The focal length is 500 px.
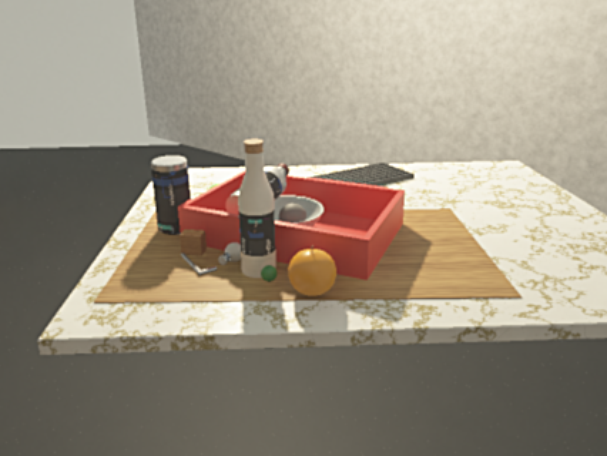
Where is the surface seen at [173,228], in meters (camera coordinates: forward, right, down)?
(1.009, -0.264, 0.001)

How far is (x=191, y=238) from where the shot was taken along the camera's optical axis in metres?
0.92

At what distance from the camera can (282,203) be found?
3.561ft

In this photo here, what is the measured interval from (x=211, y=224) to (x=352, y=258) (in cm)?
27.9

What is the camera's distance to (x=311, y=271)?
0.77m

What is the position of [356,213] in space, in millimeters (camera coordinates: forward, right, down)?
(1092, 115, -34)

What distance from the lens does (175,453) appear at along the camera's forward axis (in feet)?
5.57

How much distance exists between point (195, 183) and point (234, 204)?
0.43 meters

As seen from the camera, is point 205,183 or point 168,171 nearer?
point 168,171

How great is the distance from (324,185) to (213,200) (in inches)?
9.58

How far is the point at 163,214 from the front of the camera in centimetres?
99.9

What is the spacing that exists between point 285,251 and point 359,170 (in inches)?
21.28

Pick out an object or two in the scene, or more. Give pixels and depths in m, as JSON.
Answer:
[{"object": "block", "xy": [193, 242], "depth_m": 0.927}, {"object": "jar", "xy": [170, 191], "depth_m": 0.977}, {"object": "bottle", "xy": [255, 214], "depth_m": 0.814}]

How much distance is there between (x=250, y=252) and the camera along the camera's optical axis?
2.769 feet

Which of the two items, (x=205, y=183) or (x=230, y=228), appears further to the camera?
(x=205, y=183)

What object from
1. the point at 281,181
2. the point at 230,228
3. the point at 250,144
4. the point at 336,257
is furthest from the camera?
the point at 281,181

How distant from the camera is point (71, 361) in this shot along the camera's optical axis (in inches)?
83.46

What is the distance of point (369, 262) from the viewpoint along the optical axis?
0.85m
